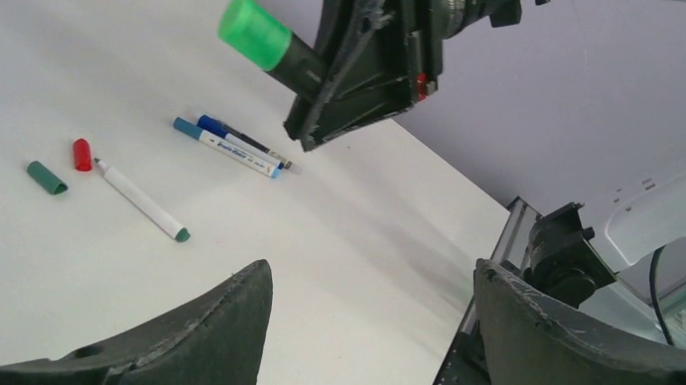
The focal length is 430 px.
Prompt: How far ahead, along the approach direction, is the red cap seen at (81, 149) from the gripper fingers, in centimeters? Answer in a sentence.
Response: Along the tool axis, the red cap seen at (81, 149) sits beyond the tool tip by 20.0 centimeters.

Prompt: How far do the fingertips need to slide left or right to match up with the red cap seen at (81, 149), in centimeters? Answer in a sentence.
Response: In the left-right direction, the red cap seen at (81, 149) is displaced from the claw by 25.5 centimeters to the left.

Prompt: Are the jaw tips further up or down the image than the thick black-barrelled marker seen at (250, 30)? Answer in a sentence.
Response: In the image, the jaw tips appear further down.

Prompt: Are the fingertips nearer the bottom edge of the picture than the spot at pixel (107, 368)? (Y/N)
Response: N.

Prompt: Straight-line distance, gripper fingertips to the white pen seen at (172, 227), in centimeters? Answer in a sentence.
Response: The gap between the jaw tips and the white pen seen at (172, 227) is about 27.3 centimeters.

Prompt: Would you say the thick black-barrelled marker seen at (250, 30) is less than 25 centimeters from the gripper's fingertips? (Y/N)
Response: Y.

